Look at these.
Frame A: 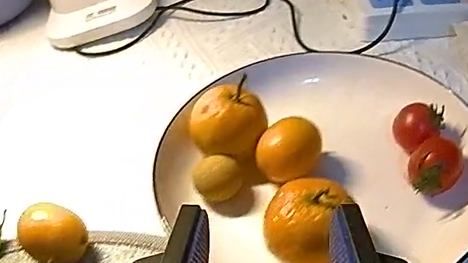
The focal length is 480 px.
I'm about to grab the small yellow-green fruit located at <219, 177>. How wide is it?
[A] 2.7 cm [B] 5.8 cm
[A] 2.7 cm
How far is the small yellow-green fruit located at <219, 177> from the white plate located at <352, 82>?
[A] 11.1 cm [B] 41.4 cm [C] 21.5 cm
[A] 11.1 cm
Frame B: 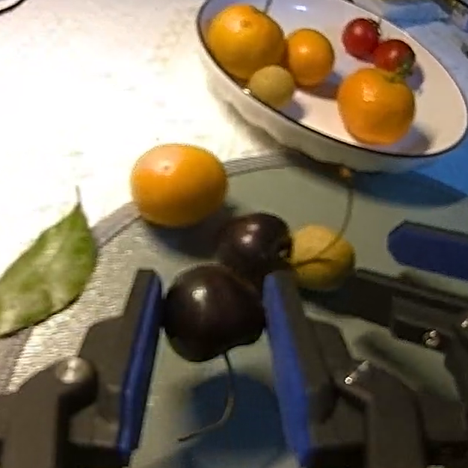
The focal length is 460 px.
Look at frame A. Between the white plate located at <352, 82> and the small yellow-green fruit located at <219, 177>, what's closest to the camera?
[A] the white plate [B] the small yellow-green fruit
[B] the small yellow-green fruit
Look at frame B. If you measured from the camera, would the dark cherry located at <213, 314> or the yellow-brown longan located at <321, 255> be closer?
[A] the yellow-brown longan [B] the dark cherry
[B] the dark cherry
